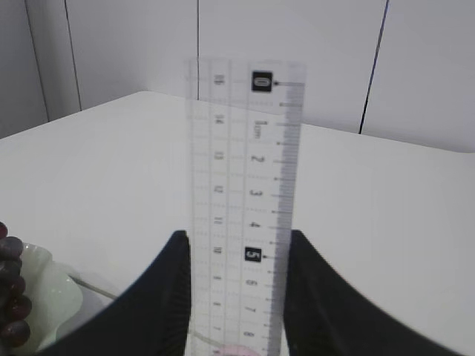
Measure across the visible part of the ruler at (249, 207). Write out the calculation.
Physical span ≈ 3.0 cm
Endpoints: (191, 207), (292, 207)
Span in pixels = 292 - 191 = 101 px
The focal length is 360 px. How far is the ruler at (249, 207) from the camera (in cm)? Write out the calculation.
Depth = focal length * physical span / span in pixels = 360 * 3.0 / 101 = 10.7 cm
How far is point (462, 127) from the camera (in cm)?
72.8
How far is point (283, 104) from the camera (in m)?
0.10
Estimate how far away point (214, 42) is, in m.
0.87
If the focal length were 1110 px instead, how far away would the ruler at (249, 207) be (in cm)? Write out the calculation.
Depth = focal length * physical span / span in pixels = 1110 * 3.0 / 101 = 33.0 cm
